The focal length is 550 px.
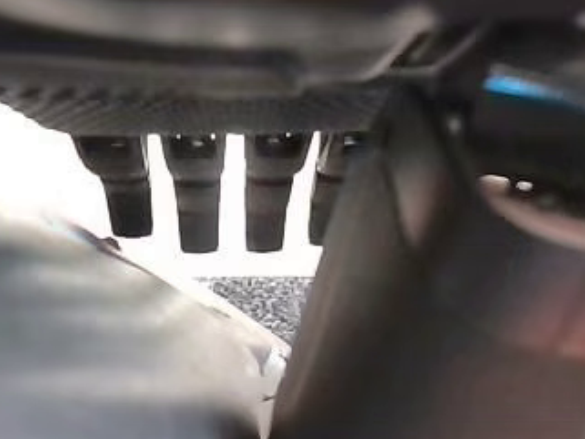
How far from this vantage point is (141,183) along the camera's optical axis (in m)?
0.181

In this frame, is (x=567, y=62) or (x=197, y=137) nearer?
(x=567, y=62)

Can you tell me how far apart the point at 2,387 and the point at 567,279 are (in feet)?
0.228

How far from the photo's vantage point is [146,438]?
8.4 cm

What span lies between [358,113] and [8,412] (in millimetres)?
62

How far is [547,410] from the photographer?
0.232 feet

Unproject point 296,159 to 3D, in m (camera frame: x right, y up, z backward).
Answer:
(0.001, 0.014, -0.131)

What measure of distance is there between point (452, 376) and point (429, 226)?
19 millimetres

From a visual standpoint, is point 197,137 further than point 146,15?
Yes

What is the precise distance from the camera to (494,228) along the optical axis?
0.064 metres

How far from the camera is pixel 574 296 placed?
65mm

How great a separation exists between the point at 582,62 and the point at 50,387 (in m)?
0.077

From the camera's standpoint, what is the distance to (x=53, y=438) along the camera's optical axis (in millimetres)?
70

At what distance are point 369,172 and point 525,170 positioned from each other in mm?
19

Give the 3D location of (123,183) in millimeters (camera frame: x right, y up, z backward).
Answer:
(-55, 12, -176)

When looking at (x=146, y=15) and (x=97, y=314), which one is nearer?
(x=146, y=15)

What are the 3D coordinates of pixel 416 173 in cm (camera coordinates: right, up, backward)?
(1.5, 0.5, -6.9)

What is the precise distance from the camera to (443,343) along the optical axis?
7.0 centimetres

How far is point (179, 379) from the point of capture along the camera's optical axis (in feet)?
0.303

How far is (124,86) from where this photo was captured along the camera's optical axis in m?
0.072
